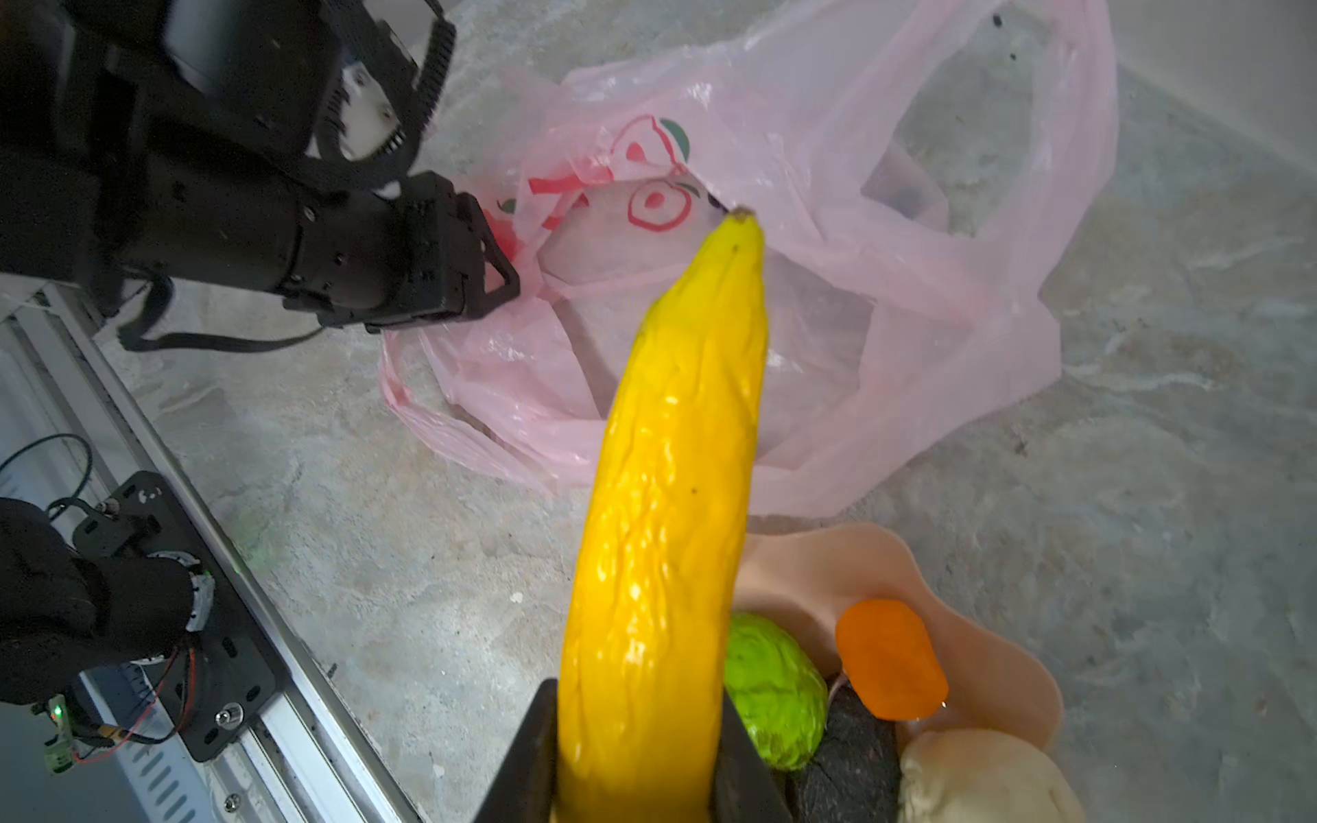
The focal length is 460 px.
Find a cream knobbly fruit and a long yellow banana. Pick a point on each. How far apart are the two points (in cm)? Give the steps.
Cream knobbly fruit: at (983, 777), depth: about 19.6 cm
Long yellow banana: at (669, 499), depth: about 7.0 cm
Difference in the image plane: about 19.0 cm
Depth difference = 19.6 - 7.0 = 12.6 cm
Distance = sqrt(difference in the image plane^2 + depth difference^2) = sqrt(19.0^2 + 12.6^2) = 22.8 cm
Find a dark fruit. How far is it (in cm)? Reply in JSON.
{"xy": [848, 755], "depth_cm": 23.9}
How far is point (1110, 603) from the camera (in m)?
0.284
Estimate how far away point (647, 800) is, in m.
0.065
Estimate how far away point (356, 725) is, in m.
0.317
